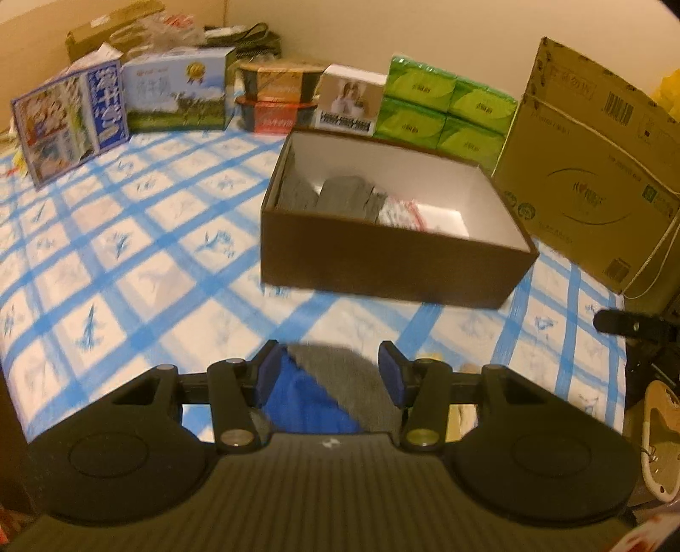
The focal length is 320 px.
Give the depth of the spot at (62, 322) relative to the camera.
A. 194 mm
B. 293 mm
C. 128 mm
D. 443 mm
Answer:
B
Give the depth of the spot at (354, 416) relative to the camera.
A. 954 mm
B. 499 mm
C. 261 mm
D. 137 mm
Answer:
C
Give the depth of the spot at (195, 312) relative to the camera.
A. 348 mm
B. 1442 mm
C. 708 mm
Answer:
A
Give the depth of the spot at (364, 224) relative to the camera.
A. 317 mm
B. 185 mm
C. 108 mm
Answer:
A
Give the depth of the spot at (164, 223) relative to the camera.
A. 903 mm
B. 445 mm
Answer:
B
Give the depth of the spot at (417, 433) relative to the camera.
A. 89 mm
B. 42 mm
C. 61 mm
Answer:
C
